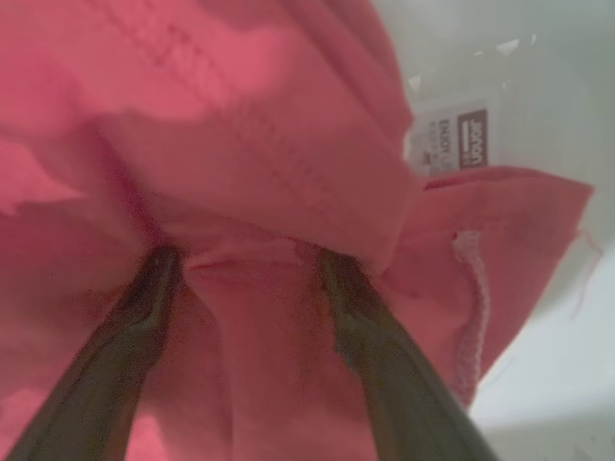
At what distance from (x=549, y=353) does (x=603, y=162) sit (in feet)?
0.224

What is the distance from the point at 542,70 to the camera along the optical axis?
95mm

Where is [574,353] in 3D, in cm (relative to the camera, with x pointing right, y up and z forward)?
(9.0, -4.2, 13.8)

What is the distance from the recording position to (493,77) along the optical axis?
94 millimetres

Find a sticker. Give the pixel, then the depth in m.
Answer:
(454, 138), 0.101 m

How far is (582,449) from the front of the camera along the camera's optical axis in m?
0.152

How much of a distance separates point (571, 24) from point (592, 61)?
0.011 m

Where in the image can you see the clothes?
(233,64)

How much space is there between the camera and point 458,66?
0.305 ft

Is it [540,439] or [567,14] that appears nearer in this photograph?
[567,14]

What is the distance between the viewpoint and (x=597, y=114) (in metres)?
0.099

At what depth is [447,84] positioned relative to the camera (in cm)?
9.5

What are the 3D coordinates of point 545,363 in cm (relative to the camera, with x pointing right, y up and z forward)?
(8.2, -4.6, 14.0)

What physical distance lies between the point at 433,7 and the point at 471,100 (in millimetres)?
24

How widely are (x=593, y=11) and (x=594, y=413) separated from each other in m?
0.142

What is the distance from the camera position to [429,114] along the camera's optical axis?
0.098 m

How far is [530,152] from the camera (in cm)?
10.4
